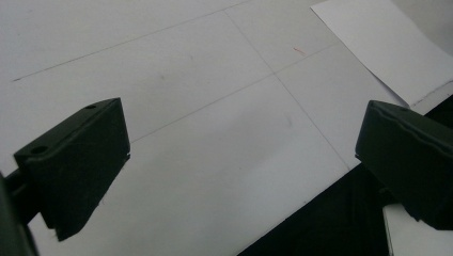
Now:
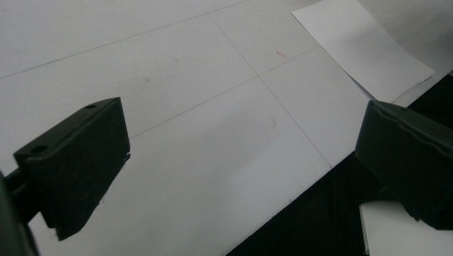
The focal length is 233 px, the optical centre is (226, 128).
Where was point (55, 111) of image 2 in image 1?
[74, 108]
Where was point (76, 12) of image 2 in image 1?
[95, 11]
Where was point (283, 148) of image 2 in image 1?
[299, 148]
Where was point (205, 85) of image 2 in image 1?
[220, 83]
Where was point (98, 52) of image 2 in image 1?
[116, 50]
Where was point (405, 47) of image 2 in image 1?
[436, 41]
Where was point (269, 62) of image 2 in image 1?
[286, 59]
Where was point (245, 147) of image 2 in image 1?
[259, 146]
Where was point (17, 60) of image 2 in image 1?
[41, 58]
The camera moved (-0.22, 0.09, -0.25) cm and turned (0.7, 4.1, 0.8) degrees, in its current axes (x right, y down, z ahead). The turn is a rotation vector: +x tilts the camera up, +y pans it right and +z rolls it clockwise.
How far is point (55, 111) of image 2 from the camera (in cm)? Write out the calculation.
In image 1: (74, 108)
Lens distortion: small
Corrected for the turn = (74, 108) rotated by (-0.7, -4.1, -0.8) degrees = (49, 112)
Shift in x = 49 - 55 = -6 px, too small to triangulate
Depth by eye ≈ 17.3 cm
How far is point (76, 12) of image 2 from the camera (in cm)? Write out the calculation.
In image 1: (95, 11)
Lens distortion: small
Corrected for the turn = (95, 11) rotated by (-0.7, -4.1, -0.8) degrees = (71, 11)
Shift in x = 71 - 76 = -5 px, too small to triangulate
Depth by eye ≈ 21.5 cm
